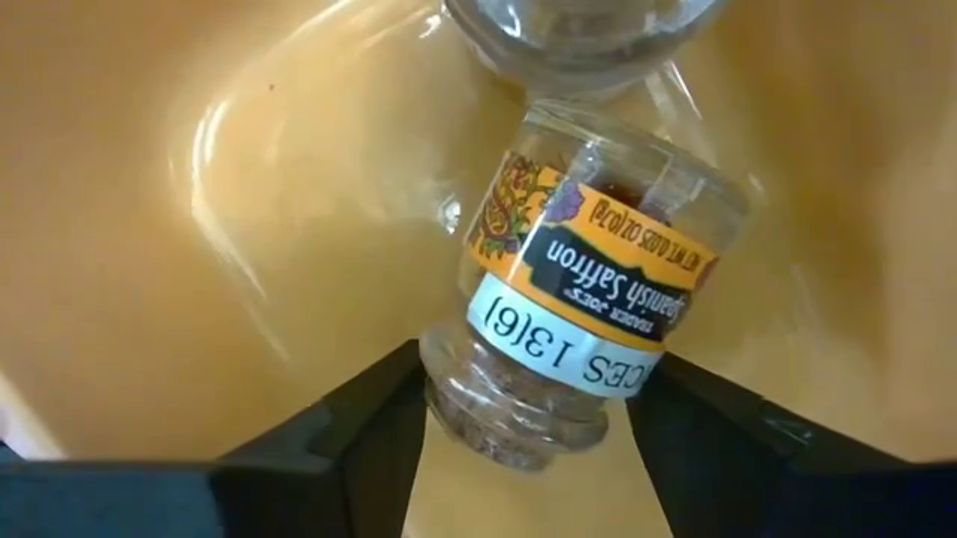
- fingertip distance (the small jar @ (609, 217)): 4.7cm
